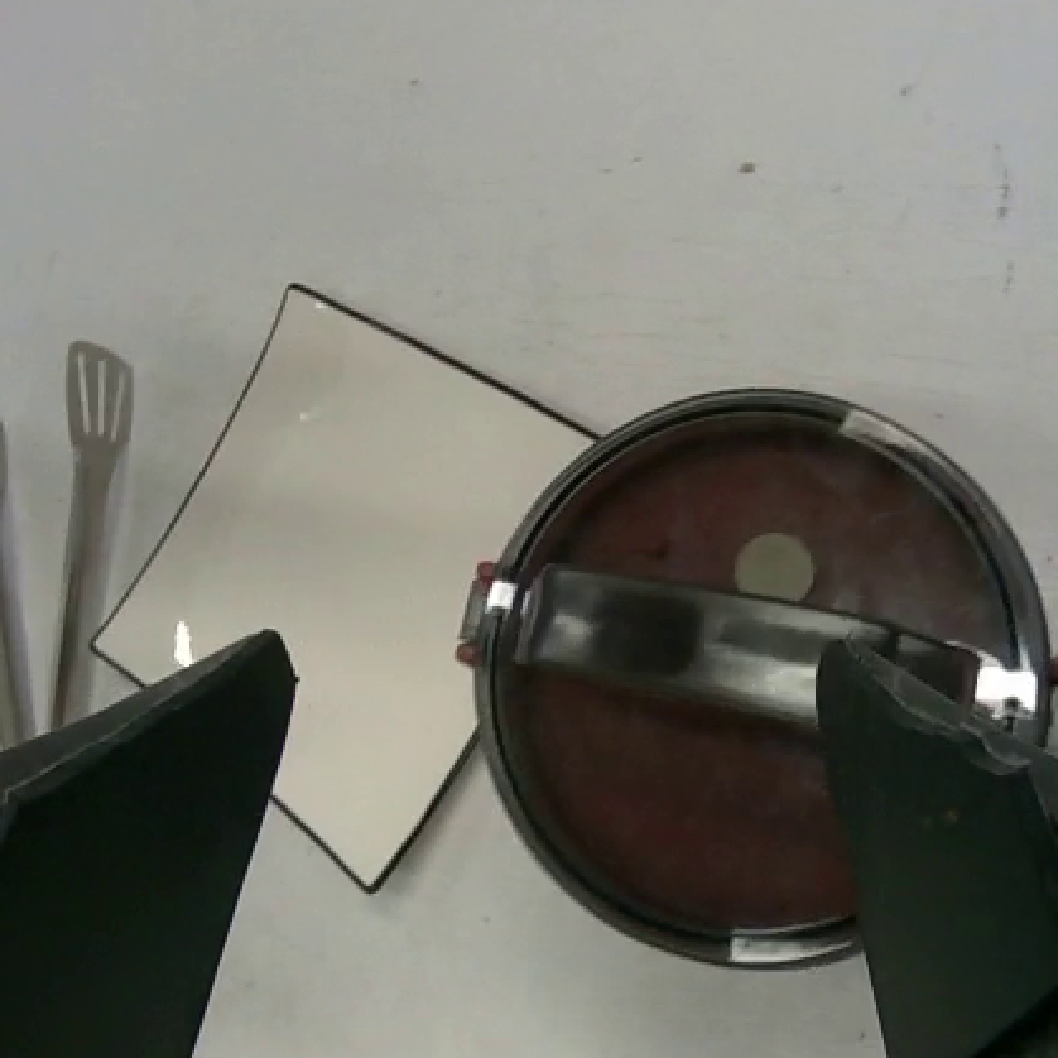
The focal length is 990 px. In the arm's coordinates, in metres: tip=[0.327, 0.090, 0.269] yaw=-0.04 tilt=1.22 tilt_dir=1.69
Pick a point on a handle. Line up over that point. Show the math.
Handle: pixel (741, 652)
Going straight down, the gripper lands at: (736, 734)
Offset right in the image ≈ 0.009 m
Offset up in the image ≈ 0.013 m
Image right, in the arm's axes = (cos(yaw), sin(yaw)) = (cos(-0.04), sin(-0.04)) = (0.999, -0.040)
Image up, in the arm's axes = (-sin(yaw), cos(yaw)) = (0.040, 0.999)
Move = offset right * image right + offset up * image up = 0.009 * (0.999, -0.040) + 0.013 * (0.040, 0.999) = (0.010, 0.013) m
Target = tip + move = (0.327, 0.090) + (0.010, 0.013) = (0.337, 0.103) m
Distance to move = sqrt(0.010^2 + 0.013^2) = 0.016 m
Lined up already (within 0.02 m)? 0.016 < 0.02, so yes
